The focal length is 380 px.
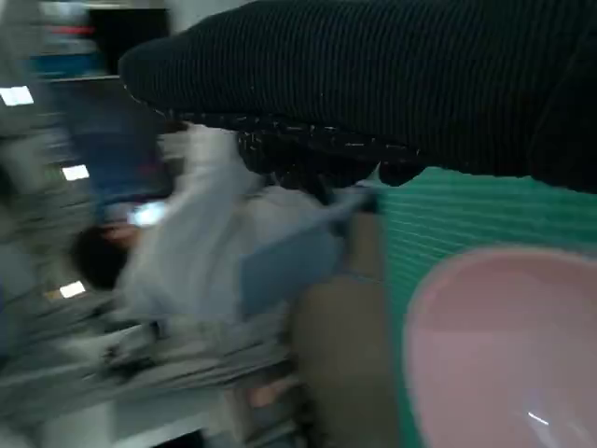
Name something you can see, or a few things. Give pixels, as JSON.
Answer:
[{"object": "glove", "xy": [373, 84]}]

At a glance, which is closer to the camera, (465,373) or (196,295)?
(465,373)

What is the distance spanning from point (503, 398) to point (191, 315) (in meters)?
0.82

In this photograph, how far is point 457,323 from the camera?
266mm

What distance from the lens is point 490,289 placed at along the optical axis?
24.0 cm

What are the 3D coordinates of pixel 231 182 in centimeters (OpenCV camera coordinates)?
(-14.2, -8.7, 81.0)

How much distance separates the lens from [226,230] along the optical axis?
2.878 feet

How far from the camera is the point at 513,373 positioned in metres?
0.25

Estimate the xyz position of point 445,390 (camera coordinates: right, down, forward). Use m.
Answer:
(0.109, 0.124, 0.276)

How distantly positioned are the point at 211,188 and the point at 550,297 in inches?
27.11

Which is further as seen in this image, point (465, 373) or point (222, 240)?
point (222, 240)

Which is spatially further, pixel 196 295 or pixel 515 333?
pixel 196 295

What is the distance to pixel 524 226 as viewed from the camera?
354 millimetres

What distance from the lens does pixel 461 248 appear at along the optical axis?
43.0 cm

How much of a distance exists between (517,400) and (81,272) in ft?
3.44

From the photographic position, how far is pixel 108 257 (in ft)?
3.30

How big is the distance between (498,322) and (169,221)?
74.3 centimetres

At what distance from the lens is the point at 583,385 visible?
0.739 feet
